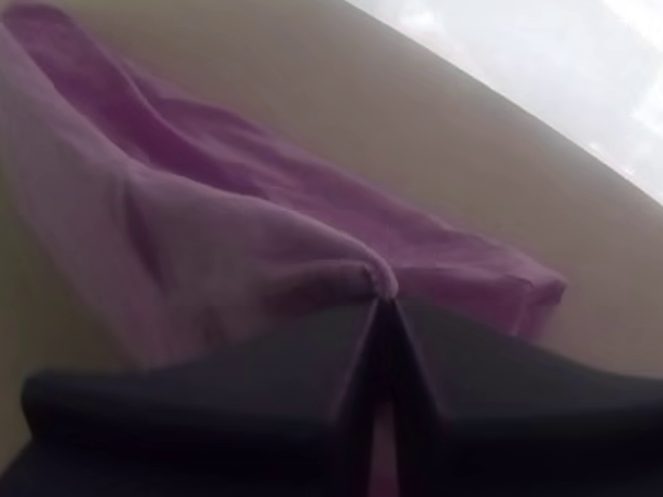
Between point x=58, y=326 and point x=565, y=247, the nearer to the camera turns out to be point x=58, y=326.
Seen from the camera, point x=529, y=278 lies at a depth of 29 cm.
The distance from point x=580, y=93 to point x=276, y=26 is 40 cm.
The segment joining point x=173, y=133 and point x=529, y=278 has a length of 25 cm.
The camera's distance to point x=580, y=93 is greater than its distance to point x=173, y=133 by 25 cm.
